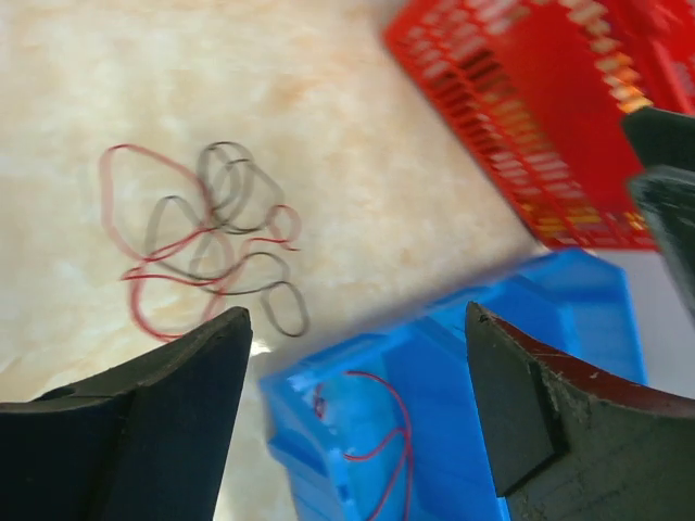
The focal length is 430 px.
what is distance of the surface at 14,390 to the camera
Answer in a sentence. -> The distance from the camera to the surface at 14,390 is 26.9 cm.
what is distance of the surface at 557,385 to the camera
Answer in a sentence. -> The distance from the camera to the surface at 557,385 is 7.9 cm.
what is distance of the surface at 594,20 to the camera
Answer in a sentence. -> The distance from the camera to the surface at 594,20 is 33.3 cm.
what is distance of the surface at 417,97 to the camera
Answer in a sentence. -> The distance from the camera to the surface at 417,97 is 50.0 cm.
what is distance of the surface at 140,149 to the camera
Answer in a sentence. -> The distance from the camera to the surface at 140,149 is 32.4 cm.
what is distance of the surface at 154,464 to the camera
Answer in a sentence. -> The distance from the camera to the surface at 154,464 is 8.0 cm.
Compute the depth of the surface at 412,320 in camera coordinates. Answer in a sentence. -> From the lens, the surface at 412,320 is about 39.8 cm away.
